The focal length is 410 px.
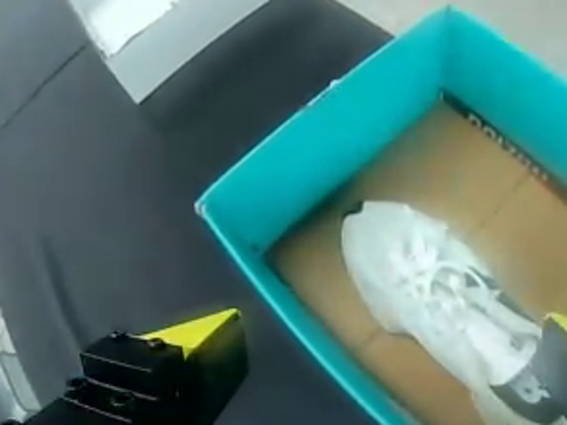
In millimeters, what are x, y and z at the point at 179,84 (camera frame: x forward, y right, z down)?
(568, -159, -179)

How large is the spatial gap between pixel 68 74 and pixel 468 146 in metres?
0.688

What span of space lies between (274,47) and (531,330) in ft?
1.567

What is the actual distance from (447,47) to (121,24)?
0.600 m

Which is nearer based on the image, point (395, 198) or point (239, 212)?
point (239, 212)

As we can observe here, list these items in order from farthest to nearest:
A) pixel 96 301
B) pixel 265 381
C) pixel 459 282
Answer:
1. pixel 96 301
2. pixel 265 381
3. pixel 459 282

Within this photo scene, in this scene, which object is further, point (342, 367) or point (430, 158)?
point (430, 158)

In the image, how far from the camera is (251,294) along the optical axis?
1.413 feet

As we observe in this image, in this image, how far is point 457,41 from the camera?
34.4cm

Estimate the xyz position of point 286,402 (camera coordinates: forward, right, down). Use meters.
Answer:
(0.382, -0.007, 0.190)

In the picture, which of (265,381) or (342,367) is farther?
(265,381)

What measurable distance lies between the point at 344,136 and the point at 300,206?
0.283 ft

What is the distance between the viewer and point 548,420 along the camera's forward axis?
0.772ft

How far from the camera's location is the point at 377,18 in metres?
1.532

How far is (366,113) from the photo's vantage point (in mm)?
368

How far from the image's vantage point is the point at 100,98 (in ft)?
1.999

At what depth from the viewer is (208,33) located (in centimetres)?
56.9

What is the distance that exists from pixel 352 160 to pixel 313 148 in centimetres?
7.7

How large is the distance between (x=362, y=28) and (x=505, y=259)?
0.366 m

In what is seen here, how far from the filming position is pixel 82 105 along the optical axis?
61.6 cm

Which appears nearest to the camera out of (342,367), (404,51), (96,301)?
(342,367)

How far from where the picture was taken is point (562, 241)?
0.353 m

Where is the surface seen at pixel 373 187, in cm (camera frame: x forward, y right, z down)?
(43.2, 9.6, -2.7)
